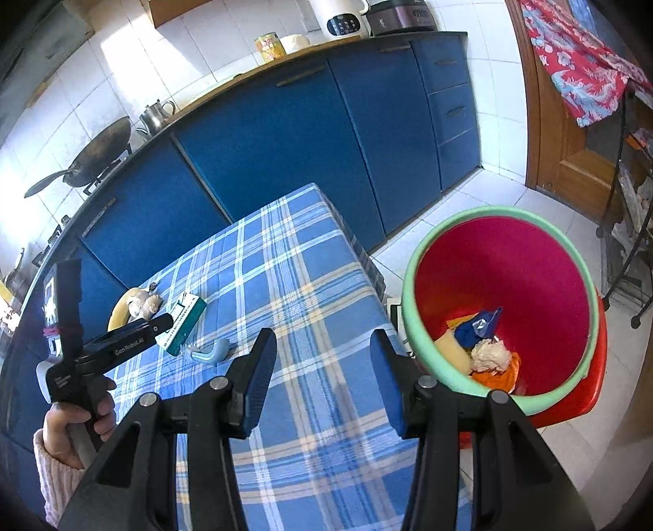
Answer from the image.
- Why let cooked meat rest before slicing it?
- So it keeps more of its juices
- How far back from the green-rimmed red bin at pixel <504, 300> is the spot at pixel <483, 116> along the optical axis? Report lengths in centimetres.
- around 56 centimetres
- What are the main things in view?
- Table with checked cloth, bin, cabinets, frying pan, kettle, rolling rack, gripper, hand
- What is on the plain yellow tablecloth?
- The tablecloth is blue plaid; it holds a small box and a few scraps.
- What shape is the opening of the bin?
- The bin's opening is round.
